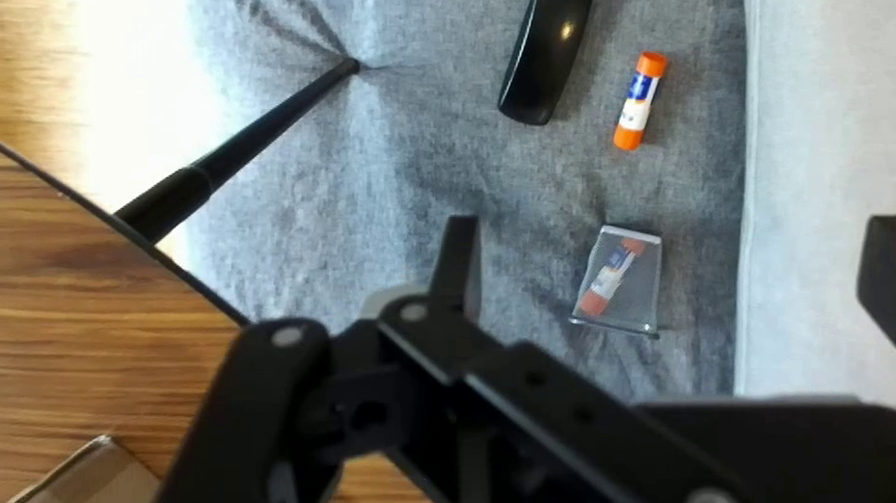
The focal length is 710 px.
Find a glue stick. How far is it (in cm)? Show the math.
Pixel: (651, 65)
Edge pixels: (623, 148), (655, 52)
Apparent size = √((655 - 623)² + (148 - 52)²) = 101 px
Real size ≈ 10.7 cm
Depth = focal length · real size / apparent size = 710 · 10.7 / 101 = 75.2 cm
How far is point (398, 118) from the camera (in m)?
0.806
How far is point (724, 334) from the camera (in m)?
0.795
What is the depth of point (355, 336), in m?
0.117
